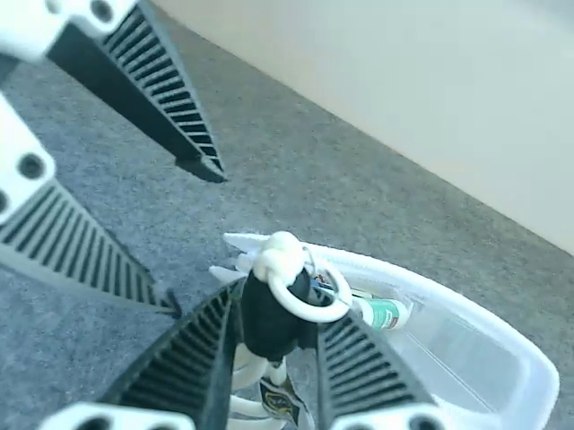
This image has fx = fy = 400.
Please determine whether point (551, 21) is closer to the camera than point (164, 362). True or false? False
